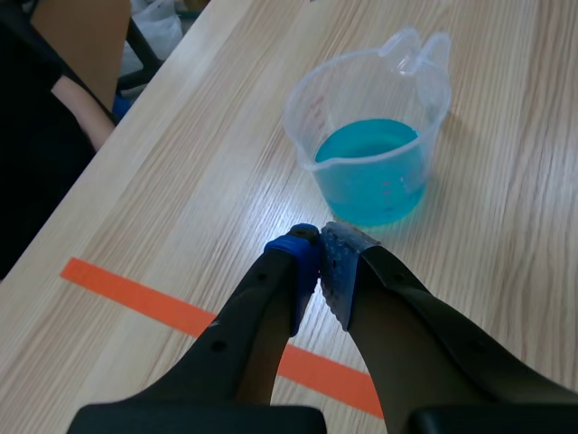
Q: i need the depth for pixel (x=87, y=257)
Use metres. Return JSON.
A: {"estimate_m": 0.319}
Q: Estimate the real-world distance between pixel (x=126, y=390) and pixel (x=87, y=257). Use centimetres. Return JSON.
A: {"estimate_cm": 13.2}
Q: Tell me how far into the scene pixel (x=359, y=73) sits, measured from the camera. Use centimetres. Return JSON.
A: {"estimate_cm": 23.5}
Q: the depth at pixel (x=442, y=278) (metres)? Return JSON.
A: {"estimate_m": 0.226}
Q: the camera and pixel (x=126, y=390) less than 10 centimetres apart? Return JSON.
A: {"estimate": false}
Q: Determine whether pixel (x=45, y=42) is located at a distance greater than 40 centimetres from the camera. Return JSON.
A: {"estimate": true}
